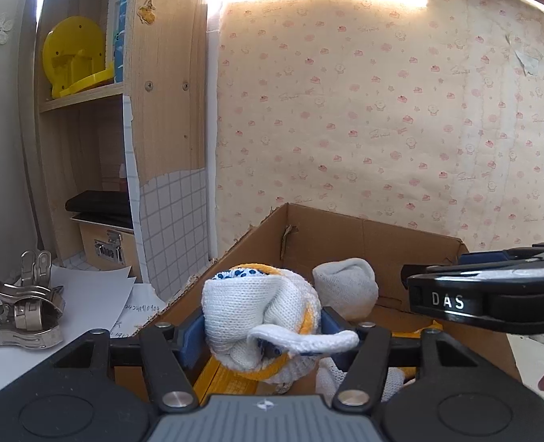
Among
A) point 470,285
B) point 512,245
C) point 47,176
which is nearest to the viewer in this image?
point 470,285

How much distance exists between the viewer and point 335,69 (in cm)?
29.4

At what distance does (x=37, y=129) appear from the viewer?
307 millimetres

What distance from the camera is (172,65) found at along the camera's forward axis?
0.281 m

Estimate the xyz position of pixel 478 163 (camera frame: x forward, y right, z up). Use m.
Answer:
(0.269, 0.229, 0.067)

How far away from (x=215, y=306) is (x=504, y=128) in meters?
0.335

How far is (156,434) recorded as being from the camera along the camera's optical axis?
0.144 ft

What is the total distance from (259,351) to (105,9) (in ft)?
1.675

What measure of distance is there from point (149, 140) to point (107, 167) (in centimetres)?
21.0

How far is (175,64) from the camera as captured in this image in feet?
0.936

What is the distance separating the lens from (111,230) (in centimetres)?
35.5

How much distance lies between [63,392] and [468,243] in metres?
0.384

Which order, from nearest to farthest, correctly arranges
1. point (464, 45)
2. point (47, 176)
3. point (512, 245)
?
point (464, 45) → point (512, 245) → point (47, 176)

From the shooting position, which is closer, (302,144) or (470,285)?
(470,285)

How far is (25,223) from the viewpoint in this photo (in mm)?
329

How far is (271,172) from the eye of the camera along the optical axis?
0.359 metres

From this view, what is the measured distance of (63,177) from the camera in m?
0.366

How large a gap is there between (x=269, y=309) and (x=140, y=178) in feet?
0.690

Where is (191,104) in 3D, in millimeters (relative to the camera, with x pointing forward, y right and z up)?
(332, -96, 142)

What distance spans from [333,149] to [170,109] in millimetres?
186

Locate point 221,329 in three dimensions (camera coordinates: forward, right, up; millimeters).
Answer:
(117, -21, -45)

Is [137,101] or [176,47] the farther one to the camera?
[176,47]
